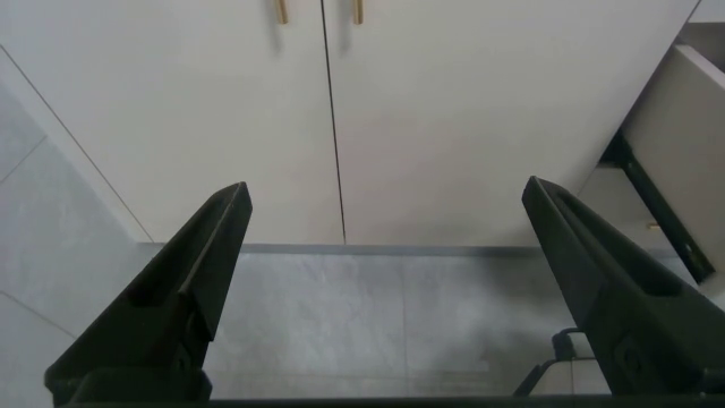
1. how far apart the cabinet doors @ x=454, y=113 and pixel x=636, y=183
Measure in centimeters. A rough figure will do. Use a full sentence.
The 3D distance between the cabinet doors @ x=454, y=113 and pixel x=636, y=183 comes to 27cm.
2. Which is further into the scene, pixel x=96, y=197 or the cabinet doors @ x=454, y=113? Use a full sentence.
In terms of distance to the camera, between pixel x=96, y=197 and the cabinet doors @ x=454, y=113 the larger belongs to pixel x=96, y=197.
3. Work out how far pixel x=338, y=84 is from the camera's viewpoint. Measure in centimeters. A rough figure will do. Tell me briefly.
The depth of pixel x=338, y=84 is 47cm.
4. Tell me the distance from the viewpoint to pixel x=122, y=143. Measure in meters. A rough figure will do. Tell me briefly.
The distance between the lens and pixel x=122, y=143 is 0.54m.
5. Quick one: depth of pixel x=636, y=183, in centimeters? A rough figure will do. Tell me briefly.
Pixel x=636, y=183 has a depth from the camera of 50cm.
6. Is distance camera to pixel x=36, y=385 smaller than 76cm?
yes
